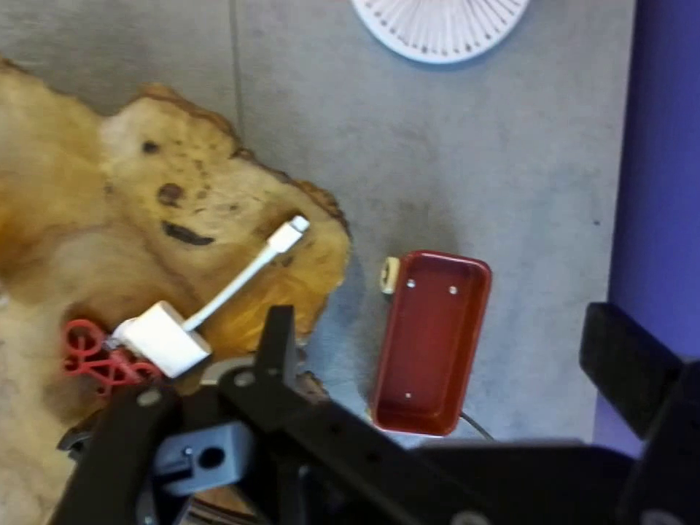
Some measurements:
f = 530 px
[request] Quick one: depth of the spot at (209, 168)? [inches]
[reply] About 9.3 in.
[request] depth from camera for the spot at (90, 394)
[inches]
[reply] About 11.3 in.
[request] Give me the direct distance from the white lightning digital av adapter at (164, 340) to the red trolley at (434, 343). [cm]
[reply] About 15.6 cm.
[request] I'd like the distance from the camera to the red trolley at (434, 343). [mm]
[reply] About 327 mm.
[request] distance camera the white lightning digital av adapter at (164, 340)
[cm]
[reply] About 27.5 cm.
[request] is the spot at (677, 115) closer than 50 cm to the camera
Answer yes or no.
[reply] Yes.
